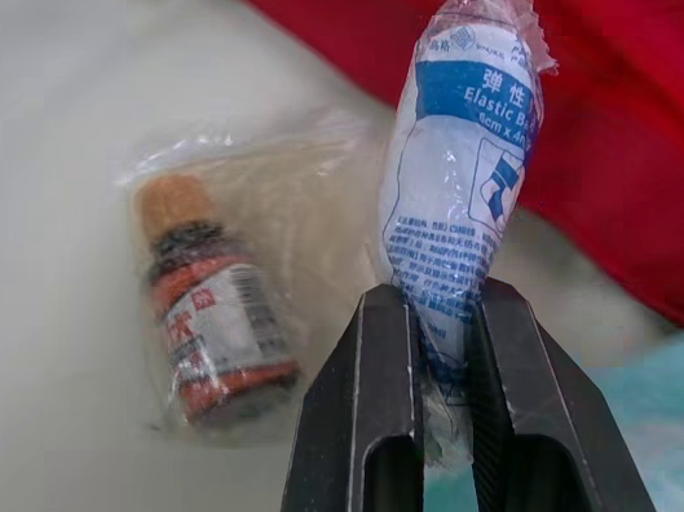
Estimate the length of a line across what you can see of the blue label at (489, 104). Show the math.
Actual size ≈ 2.2 cm
Edges: (417, 78), (537, 122)
Size in the image = √((537 − 417)² + (122 − 78)²) = 128 px
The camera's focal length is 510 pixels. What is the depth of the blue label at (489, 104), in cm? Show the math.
Distance = focal length × actual size ÷ size in the image = 510 × 2.2 ÷ 128 = 8.8 cm
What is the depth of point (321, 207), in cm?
14.6
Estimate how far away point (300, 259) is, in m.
0.14
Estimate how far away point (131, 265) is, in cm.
14.8
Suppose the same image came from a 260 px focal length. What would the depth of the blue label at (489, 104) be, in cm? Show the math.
Distance = focal length × actual size ÷ size in the image = 260 × 2.2 ÷ 128 = 4.5 cm
